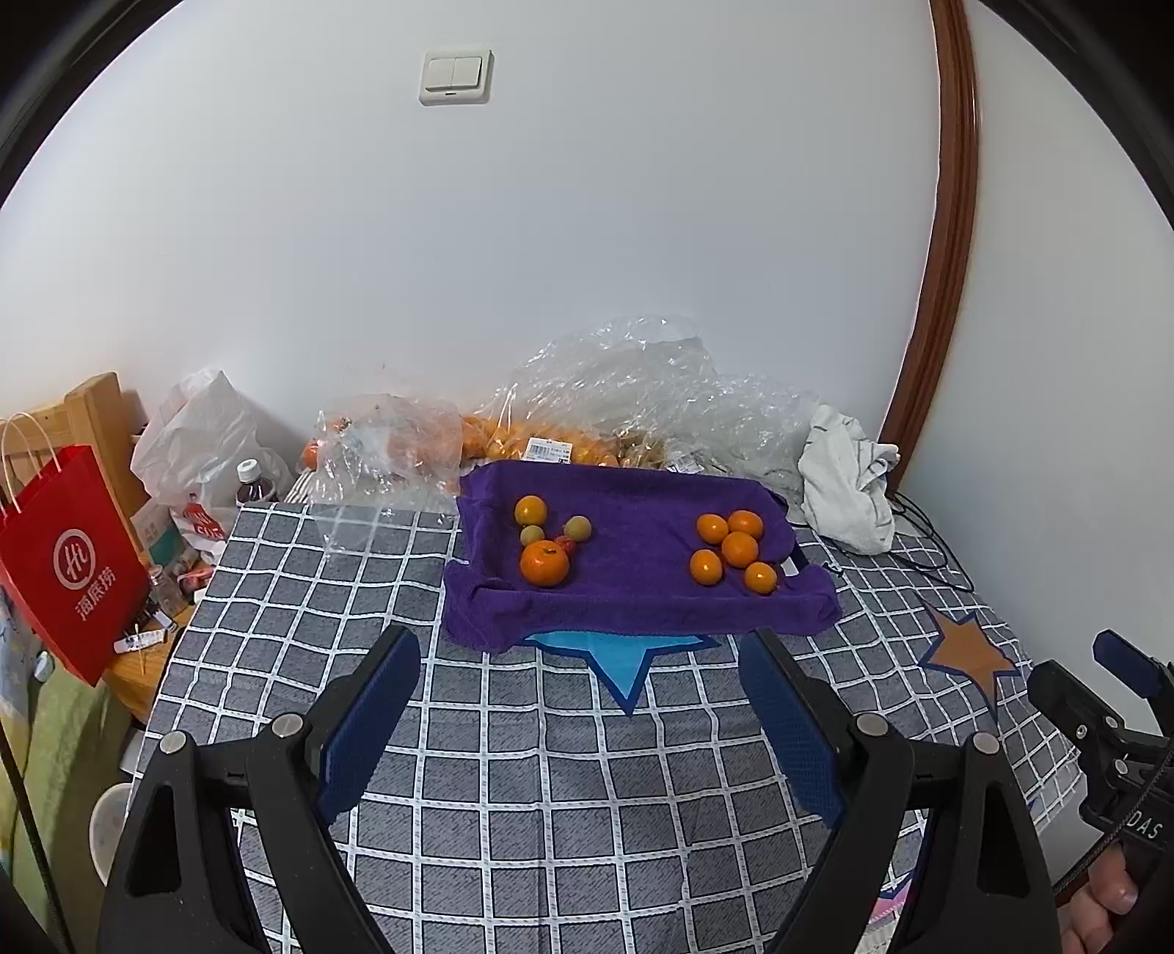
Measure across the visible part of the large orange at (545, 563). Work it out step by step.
Actual size: about 4.3 cm
Edges: (519, 563), (569, 563)
Size in the image = 569 - 519 = 50 px
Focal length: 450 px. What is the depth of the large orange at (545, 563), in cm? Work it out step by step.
Distance from the camera = focal length * actual size / size in the image = 450 * 4.3 / 50 = 38.7 cm
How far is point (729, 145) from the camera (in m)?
0.437
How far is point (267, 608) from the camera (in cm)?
32.5
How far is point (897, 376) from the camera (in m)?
0.654
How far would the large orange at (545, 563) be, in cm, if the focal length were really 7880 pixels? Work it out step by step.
Distance from the camera = focal length * actual size / size in the image = 7880 * 4.3 / 50 = 677.7 cm
